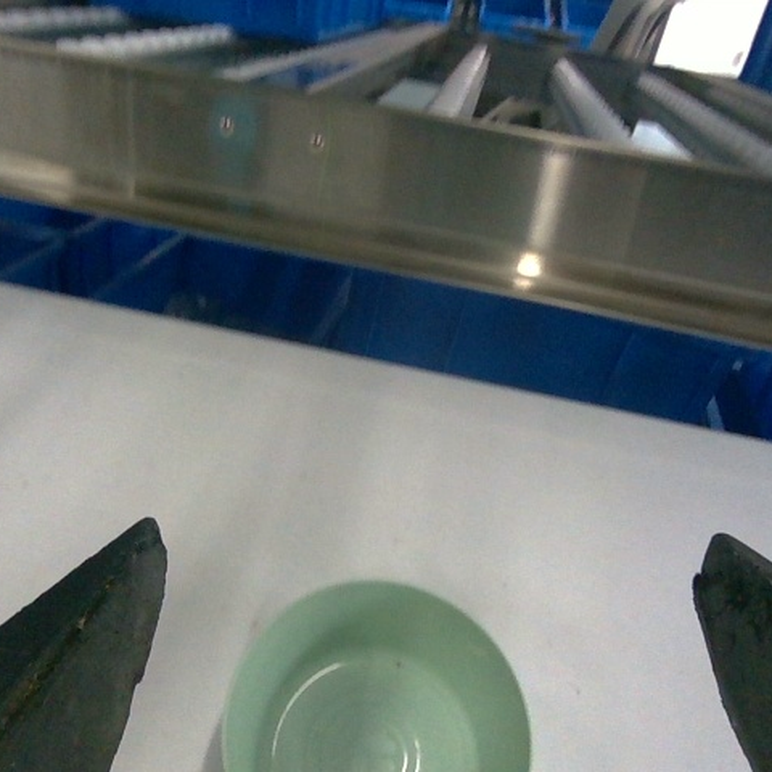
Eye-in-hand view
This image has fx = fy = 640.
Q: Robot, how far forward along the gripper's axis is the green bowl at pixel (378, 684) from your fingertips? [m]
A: Close to 0.117 m.
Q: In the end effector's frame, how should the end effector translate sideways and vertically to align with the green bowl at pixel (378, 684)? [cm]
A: Move the gripper 1.1 cm to the left and 19.8 cm down.
